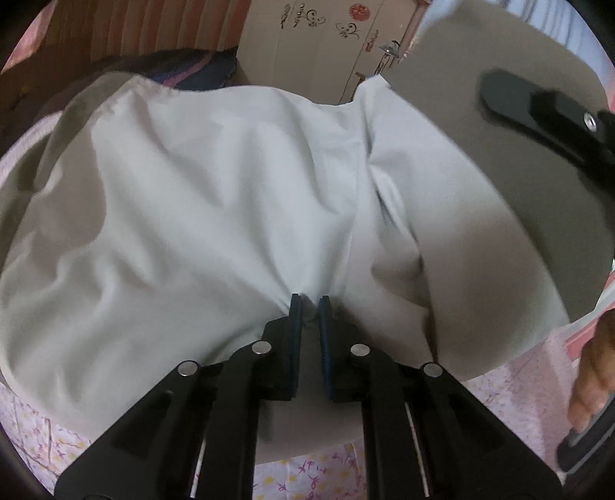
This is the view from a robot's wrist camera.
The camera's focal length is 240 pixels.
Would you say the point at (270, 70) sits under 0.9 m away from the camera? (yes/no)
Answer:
no
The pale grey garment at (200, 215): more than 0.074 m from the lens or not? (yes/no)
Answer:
yes
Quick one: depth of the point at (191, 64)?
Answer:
about 1.22 m
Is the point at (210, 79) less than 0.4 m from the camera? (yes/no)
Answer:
no
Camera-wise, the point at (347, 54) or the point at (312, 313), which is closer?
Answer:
the point at (312, 313)
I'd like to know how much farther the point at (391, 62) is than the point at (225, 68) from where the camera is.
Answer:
about 0.43 m
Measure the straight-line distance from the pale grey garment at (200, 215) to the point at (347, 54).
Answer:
about 2.59 m
